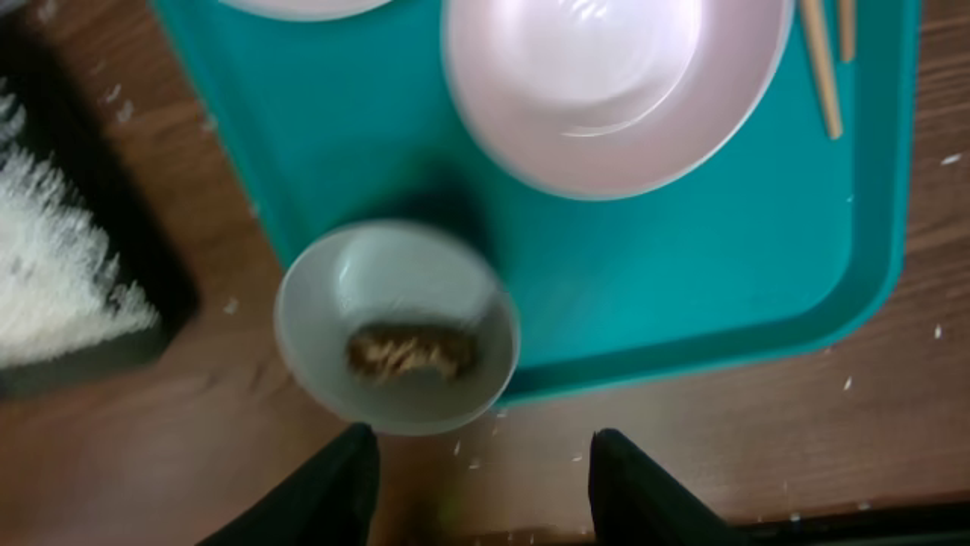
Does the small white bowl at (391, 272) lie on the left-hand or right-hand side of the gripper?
left

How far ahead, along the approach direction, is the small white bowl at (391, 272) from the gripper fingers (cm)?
around 17.6 centimetres

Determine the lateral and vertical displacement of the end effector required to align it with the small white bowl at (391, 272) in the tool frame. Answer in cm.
left by 5.2 centimetres, down by 4.7 centimetres

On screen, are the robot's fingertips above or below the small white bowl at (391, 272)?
below

